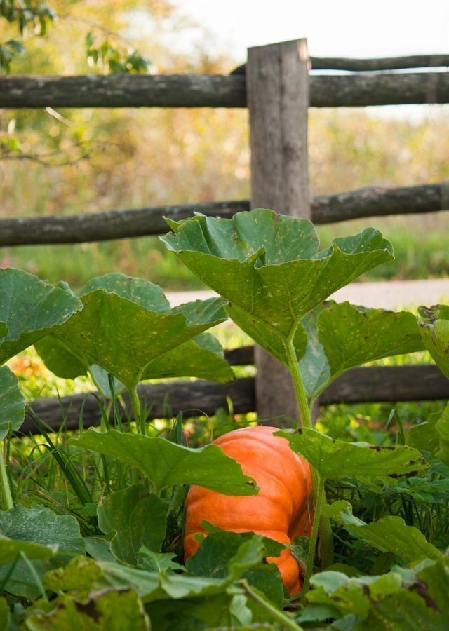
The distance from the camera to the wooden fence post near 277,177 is 3.57 m.
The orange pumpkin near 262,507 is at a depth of 1.91 m.
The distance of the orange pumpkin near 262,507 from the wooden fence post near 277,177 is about 1.82 m.
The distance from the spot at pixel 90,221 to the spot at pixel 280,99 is 0.74 m.
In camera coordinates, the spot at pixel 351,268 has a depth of 1.82 m.
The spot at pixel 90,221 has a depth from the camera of 3.80 m.
